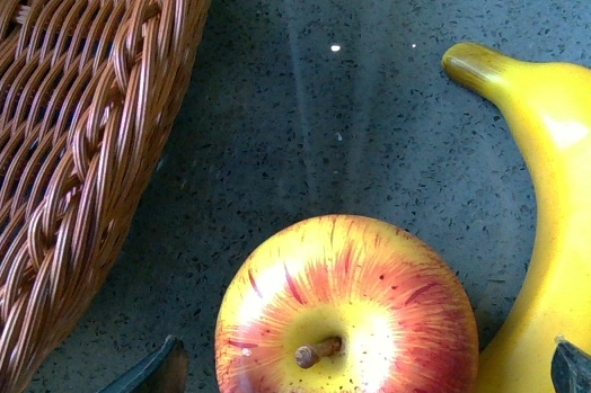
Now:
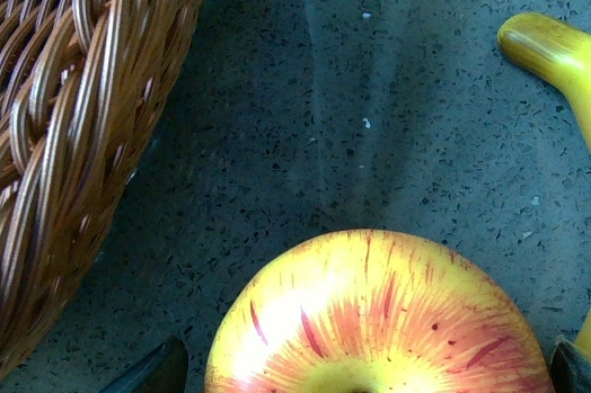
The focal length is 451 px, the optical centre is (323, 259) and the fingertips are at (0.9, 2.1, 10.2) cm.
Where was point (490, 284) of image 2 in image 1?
[425, 249]
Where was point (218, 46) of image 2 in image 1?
[213, 78]
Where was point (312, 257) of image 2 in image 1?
[293, 234]
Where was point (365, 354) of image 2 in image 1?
[333, 300]
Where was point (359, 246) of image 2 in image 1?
[327, 224]
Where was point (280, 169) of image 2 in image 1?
[268, 177]
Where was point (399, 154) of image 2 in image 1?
[367, 161]
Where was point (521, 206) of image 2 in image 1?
[468, 199]
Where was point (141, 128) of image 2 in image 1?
[154, 148]
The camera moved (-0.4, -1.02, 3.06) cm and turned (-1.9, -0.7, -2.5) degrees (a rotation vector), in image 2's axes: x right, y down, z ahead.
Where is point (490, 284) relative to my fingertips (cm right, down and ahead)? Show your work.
Same point in image 1: (425, 249)
Lens distortion: small
Without the rotation = (425, 249) rotated by (1.9, 0.7, 2.5) degrees = (432, 239)
Shift in x = 432 - 490 = -58 px
Pixels from centre = 432 - 323 = 109 px
Depth = (focal length * move right - pixels from centre * move ahead) / shift = (451 * (-0.4) - 109 * 3.06) / (-58) = (-180.4 - 333.54) / (-58) = -513.94 / (-58) = 8.9 cm
Right of the camera = (x - centre x) * depth / focal length = (490 - 323) * 8.9 / 451 = 3.3 cm
Down from the camera = (y - centre y) * depth / focal length = (284 - 259) * 8.9 / 451 = 0.5 cm
Offset = (right, down, depth) - fingertips = (3.3, 0.5, 8.9) - (0.9, 2.1, 10.2) = (2.4, -1.6, -1.3) cm
Would closing now pinch that exact spot? no
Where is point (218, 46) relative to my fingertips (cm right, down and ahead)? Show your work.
Same point in image 1: (213, 78)
Lens distortion: small
Without the rotation = (213, 78) rotated by (1.9, 0.7, 2.5) degrees = (226, 56)
Shift in y = 56 - 46 = 10 px
Pixels from centre = 56 - 259 = -203 px
Depth = (focal length * move down - pixels from centre * move ahead) / shift = (451 * (-1.02) - (-203) * 3.06) / 10 = (-460.02 - (-621.18)) / 10 = 161.16 / 10 = 16.1 cm
Right of the camera = (x - centre x) * depth / focal length = (218 - 323) * 16.1 / 451 = -3.7 cm
Down from the camera = (y - centre y) * depth / focal length = (46 - 259) * 16.1 / 451 = -7.6 cm
Offset = (right, down, depth) - fingertips = (-3.7, -7.6, 16.1) - (0.9, 2.1, 10.2) = (-4.6, -9.7, 5.9) cm
Would closing now pinch that exact spot? no
